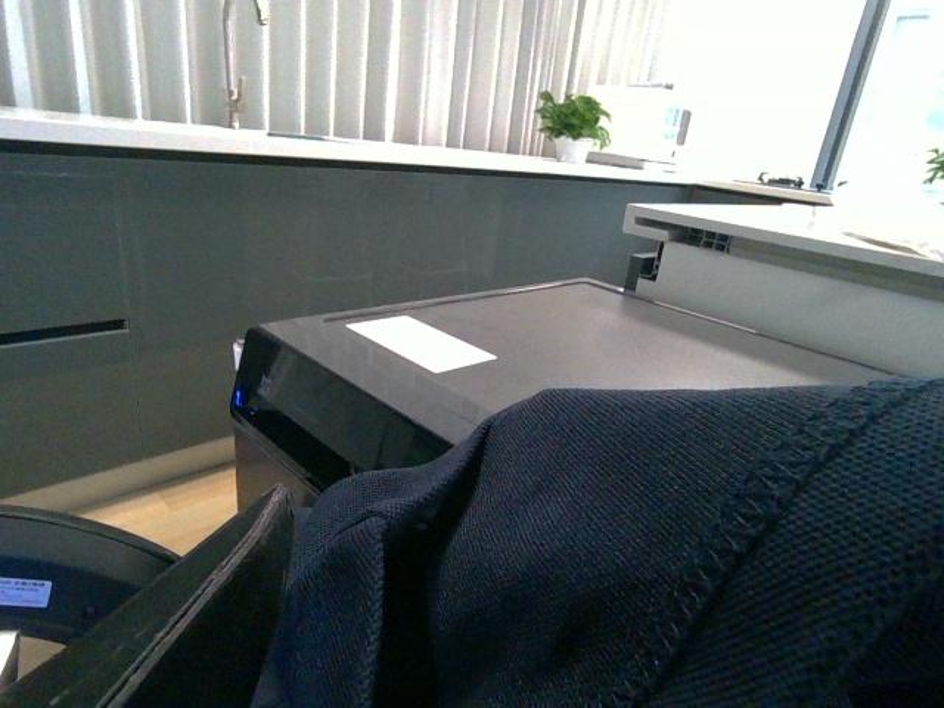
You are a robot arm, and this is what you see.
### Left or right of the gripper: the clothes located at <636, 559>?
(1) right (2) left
(1)

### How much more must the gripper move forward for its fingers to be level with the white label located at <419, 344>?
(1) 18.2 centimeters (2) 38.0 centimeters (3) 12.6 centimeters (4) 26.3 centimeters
(2)

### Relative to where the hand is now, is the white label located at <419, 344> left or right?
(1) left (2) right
(1)

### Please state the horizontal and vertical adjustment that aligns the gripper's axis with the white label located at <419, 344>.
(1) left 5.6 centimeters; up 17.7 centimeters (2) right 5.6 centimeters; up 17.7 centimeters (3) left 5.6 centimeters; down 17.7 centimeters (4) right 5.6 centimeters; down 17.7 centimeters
(3)

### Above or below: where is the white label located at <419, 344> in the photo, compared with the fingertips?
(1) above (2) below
(1)

